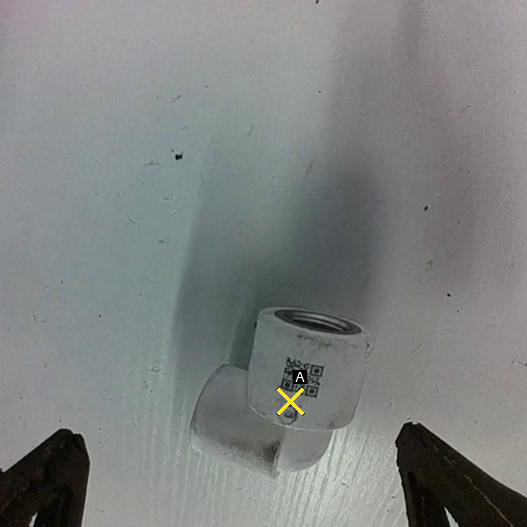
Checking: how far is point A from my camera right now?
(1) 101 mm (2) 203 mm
(1)

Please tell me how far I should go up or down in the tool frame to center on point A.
Up 8 mm

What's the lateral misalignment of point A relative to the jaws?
Right 12 mm

